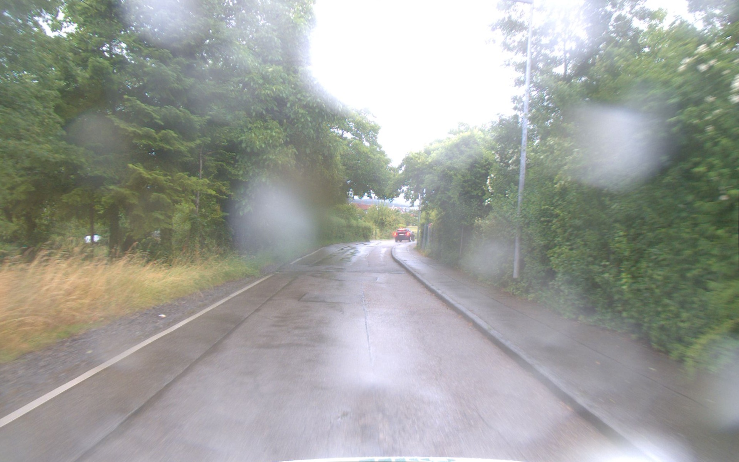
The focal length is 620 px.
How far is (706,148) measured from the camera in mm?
7067

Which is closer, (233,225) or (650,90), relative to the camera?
(650,90)

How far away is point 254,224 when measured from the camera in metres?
21.6

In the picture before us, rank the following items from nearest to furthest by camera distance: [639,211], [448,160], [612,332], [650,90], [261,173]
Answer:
1. [650,90]
2. [639,211]
3. [612,332]
4. [261,173]
5. [448,160]

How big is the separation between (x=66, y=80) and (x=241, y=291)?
6.10 m

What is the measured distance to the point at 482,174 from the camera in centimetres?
2204

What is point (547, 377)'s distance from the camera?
6188 mm

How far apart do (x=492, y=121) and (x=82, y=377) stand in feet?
33.0

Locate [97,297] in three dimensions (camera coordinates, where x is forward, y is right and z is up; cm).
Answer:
(976, -437, -104)

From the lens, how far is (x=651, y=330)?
7.75 m

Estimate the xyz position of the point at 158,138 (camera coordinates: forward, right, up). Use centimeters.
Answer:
(1585, -555, 217)

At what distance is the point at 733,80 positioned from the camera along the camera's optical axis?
6.04 metres

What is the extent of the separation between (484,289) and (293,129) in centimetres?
948

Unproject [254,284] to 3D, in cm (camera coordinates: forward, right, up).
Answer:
(1773, -345, -155)

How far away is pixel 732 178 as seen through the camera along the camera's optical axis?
5.86 meters

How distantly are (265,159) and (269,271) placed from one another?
4.11m

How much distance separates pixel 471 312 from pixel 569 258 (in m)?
1.92

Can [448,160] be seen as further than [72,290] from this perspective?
Yes

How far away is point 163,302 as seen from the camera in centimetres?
1177

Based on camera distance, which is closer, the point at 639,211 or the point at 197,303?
the point at 639,211

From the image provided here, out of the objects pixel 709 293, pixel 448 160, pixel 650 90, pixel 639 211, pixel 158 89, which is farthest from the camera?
pixel 448 160

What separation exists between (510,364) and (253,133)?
13.6 m

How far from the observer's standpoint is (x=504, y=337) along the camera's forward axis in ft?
27.7
